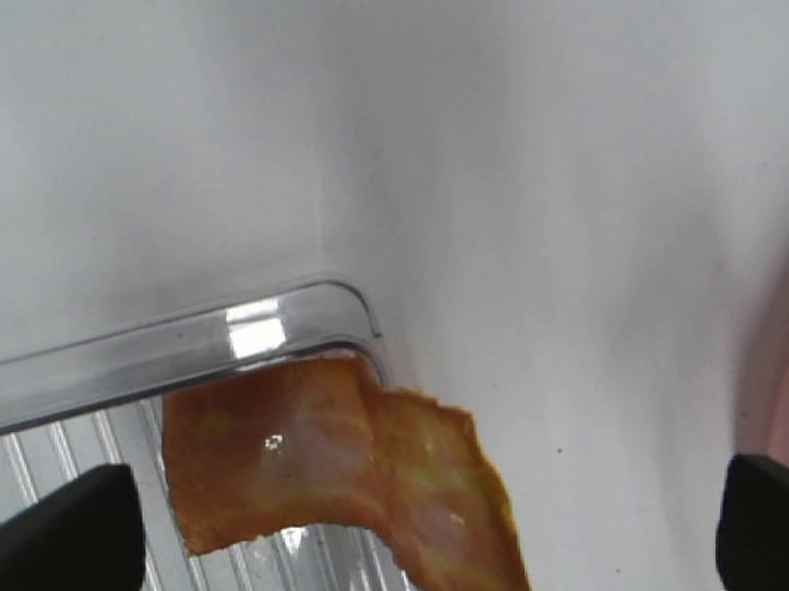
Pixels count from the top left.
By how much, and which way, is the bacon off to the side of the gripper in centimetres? 3.5 centimeters to the left
